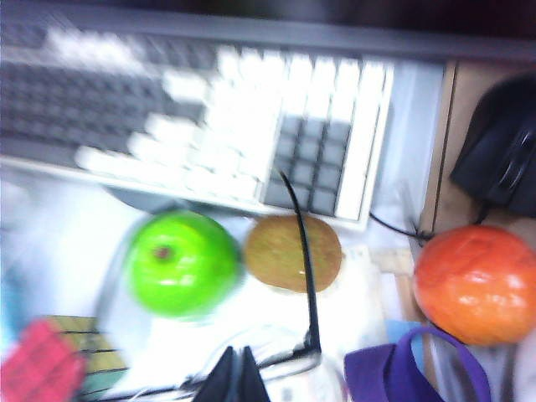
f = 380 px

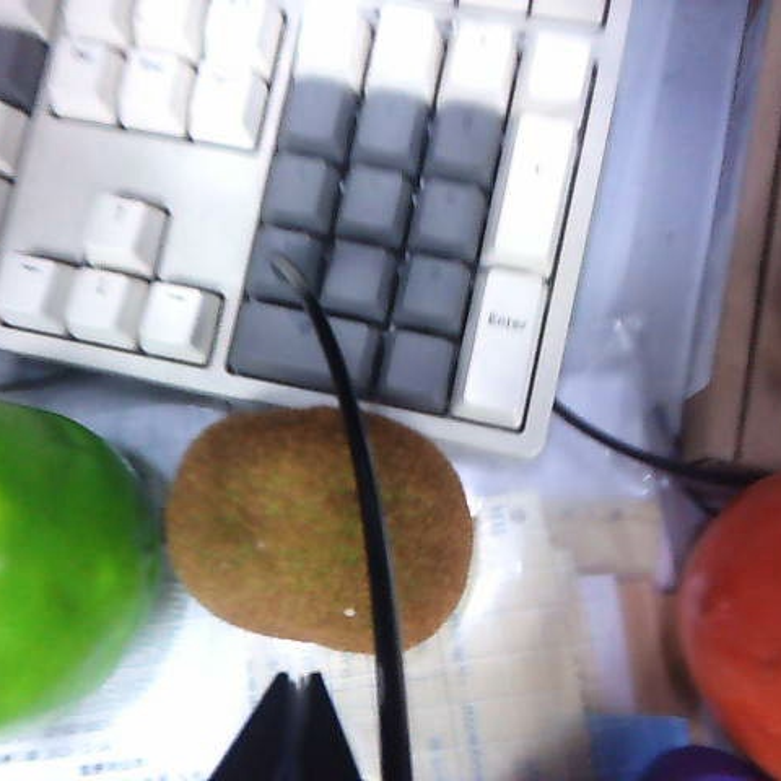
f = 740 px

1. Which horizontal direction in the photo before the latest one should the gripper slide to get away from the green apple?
Right
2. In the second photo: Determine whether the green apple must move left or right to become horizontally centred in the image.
Right
